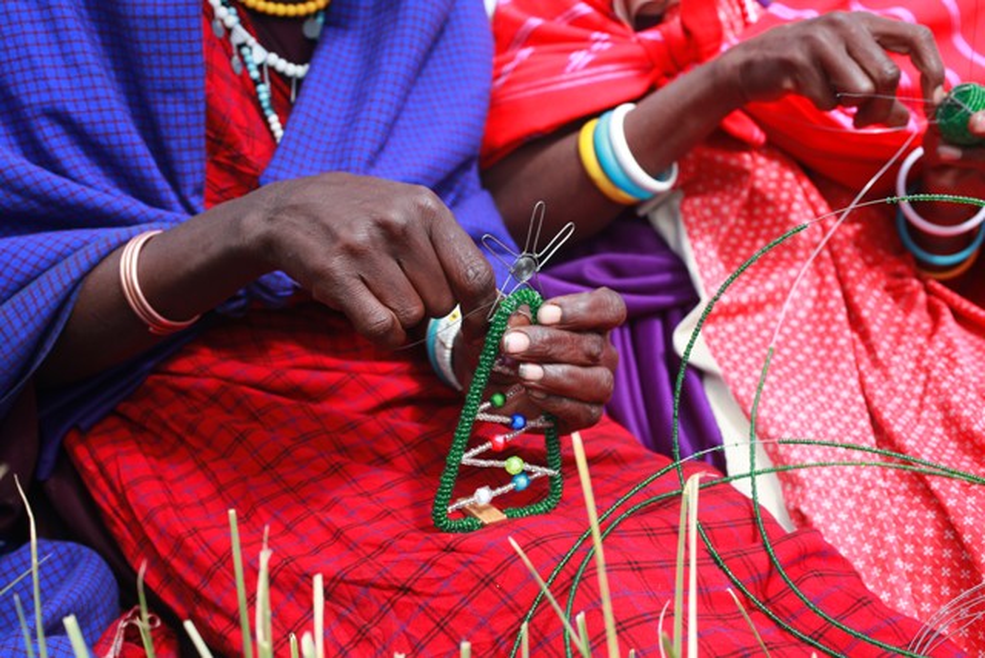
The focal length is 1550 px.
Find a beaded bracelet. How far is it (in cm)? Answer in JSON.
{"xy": [137, 293], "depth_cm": 90.0}
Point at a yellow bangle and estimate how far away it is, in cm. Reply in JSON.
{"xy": [597, 168], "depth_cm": 106.1}
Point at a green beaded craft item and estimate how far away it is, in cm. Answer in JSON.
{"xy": [471, 418], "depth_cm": 85.1}
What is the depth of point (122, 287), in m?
0.904
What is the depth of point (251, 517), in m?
0.919
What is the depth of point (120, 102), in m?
0.963
